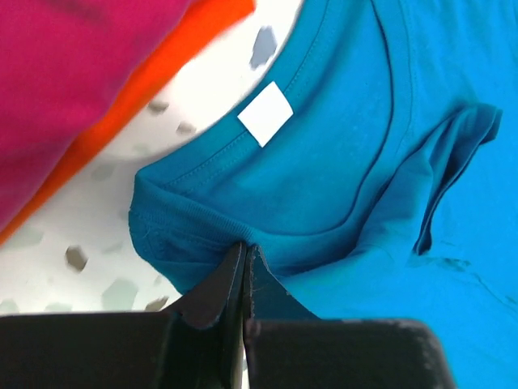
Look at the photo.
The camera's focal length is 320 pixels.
Toward the white label, does the teal blue t-shirt seen at column 378, row 202 need to move up or down in the image?
Answer: up
If the teal blue t-shirt seen at column 378, row 202 were picked up and set down at the white label, which way would it have moved across the image: left or right?
Answer: left
Is the white label narrow enough to fit between gripper fingers that open to 2 inches?
Answer: yes
